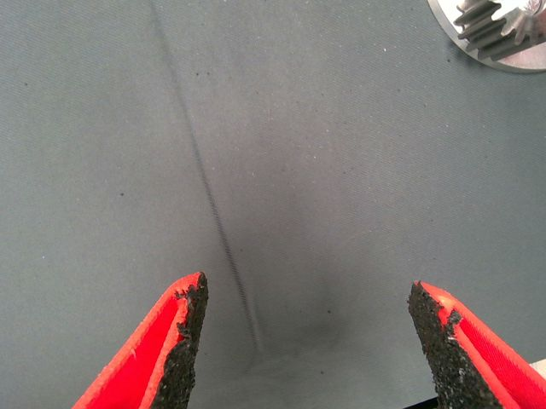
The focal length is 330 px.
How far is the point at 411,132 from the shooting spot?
0.183 m

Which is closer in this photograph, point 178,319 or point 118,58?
point 178,319

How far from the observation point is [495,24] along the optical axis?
162 mm

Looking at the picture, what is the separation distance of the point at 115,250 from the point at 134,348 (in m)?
0.119

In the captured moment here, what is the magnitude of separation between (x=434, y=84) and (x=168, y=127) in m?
0.145

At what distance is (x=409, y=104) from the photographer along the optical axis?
0.181 m

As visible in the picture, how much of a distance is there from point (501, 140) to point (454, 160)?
0.031 meters

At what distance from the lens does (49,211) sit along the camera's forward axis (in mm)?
166

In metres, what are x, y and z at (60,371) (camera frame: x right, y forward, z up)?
(-0.117, 0.176, -0.088)

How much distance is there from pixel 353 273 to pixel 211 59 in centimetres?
13.8

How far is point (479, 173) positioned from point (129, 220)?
0.646 ft

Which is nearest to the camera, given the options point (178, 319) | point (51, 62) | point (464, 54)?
point (178, 319)

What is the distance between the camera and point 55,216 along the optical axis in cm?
16.7

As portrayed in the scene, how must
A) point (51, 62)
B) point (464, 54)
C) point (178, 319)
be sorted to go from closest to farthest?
1. point (178, 319)
2. point (51, 62)
3. point (464, 54)

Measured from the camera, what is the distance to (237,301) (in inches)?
7.22

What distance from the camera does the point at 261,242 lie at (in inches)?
7.11

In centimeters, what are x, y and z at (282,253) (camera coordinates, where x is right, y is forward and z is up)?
(0.2, 18.3, -2.5)

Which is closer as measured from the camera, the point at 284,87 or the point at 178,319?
the point at 178,319

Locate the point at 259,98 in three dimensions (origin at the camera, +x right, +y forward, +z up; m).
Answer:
(-0.010, 0.171, 0.056)

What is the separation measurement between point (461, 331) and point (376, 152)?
122 mm

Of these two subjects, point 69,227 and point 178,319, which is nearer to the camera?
point 178,319

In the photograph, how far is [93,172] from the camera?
0.166m

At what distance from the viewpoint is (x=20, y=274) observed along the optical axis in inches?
6.62
